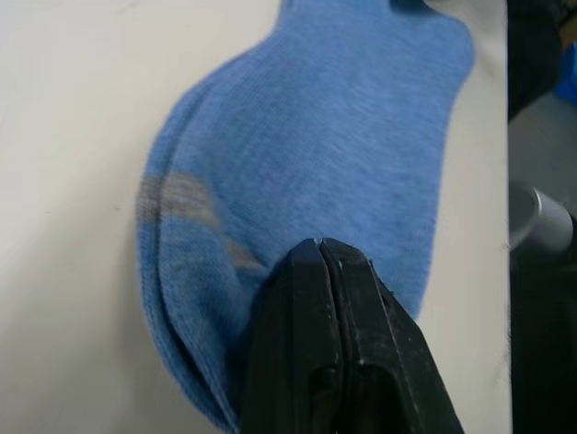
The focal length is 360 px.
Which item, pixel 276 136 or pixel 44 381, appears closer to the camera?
pixel 44 381

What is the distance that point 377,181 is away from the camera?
114mm

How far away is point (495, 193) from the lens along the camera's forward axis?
134 mm

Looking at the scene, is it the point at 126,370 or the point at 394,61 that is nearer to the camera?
the point at 126,370

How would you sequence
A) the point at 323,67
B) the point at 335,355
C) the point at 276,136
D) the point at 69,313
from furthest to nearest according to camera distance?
the point at 323,67, the point at 276,136, the point at 69,313, the point at 335,355

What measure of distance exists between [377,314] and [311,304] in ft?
0.039

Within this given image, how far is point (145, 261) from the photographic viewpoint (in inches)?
2.93

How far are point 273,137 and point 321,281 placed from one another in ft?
0.162

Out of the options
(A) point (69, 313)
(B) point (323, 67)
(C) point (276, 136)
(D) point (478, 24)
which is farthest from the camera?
(D) point (478, 24)

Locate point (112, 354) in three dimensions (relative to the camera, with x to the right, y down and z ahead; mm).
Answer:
(-35, 28, 73)

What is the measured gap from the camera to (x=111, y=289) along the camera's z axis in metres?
0.078

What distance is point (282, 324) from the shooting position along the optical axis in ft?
0.202

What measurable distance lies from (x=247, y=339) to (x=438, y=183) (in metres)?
0.085

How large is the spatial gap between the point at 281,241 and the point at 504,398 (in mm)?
78

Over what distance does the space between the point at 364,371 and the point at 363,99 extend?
0.097 m

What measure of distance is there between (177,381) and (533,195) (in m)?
0.384

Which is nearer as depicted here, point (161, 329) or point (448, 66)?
point (161, 329)

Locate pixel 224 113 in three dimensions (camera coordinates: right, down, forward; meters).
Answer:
(-0.017, -0.027, 0.094)

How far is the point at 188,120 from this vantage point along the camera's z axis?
0.303 ft

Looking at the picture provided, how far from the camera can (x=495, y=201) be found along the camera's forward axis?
132 mm

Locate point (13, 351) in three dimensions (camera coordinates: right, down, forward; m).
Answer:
(-0.056, 0.027, 0.074)

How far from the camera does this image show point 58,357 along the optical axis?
74mm

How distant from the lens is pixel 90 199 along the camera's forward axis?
0.088 metres
